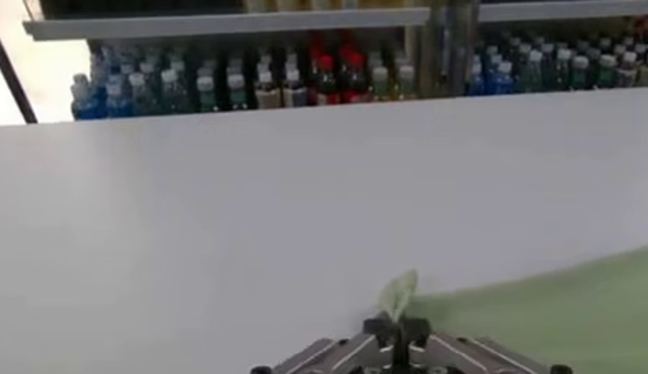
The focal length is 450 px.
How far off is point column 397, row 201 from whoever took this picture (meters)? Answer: 0.31 m
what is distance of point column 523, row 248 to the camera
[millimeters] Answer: 263 mm
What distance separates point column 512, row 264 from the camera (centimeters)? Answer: 25 cm
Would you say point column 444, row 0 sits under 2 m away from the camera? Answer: yes
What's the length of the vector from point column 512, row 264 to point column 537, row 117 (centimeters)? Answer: 21 cm
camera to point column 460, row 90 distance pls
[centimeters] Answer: 107 cm
